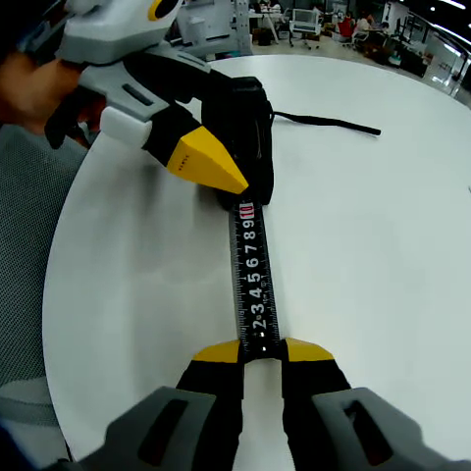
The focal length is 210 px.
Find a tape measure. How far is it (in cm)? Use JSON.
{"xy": [256, 314], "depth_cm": 11.7}
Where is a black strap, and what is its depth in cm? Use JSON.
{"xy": [306, 120], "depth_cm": 21.0}
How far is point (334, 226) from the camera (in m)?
0.157
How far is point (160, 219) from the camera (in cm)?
16.4
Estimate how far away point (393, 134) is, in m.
0.211
